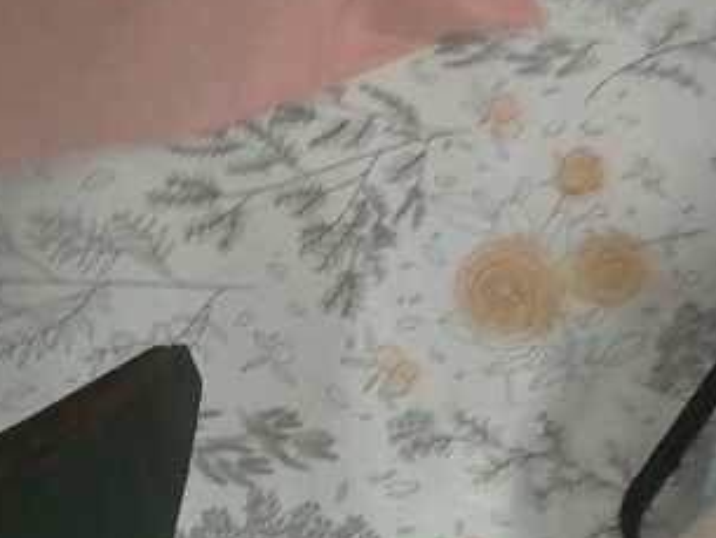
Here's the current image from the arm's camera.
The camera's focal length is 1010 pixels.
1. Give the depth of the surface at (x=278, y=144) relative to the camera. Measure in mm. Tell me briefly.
The camera is separated from the surface at (x=278, y=144) by 375 mm.
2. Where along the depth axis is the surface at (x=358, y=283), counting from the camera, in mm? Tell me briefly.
The distance between the lens and the surface at (x=358, y=283) is 366 mm.
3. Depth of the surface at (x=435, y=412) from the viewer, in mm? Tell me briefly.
In camera coordinates, the surface at (x=435, y=412) has a depth of 359 mm.
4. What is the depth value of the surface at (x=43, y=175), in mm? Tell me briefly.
Along the camera's viewing axis, the surface at (x=43, y=175) is 364 mm out.
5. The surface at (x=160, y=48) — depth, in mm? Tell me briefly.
Along the camera's viewing axis, the surface at (x=160, y=48) is 270 mm out.
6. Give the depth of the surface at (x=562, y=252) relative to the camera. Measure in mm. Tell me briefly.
Looking through the camera, the surface at (x=562, y=252) is about 376 mm away.
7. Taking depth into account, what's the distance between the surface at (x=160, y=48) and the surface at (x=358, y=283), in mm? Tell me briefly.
The Euclidean distance from the surface at (x=160, y=48) to the surface at (x=358, y=283) measures 126 mm.
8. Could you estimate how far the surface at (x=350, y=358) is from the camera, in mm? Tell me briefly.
The surface at (x=350, y=358) has a depth from the camera of 360 mm.
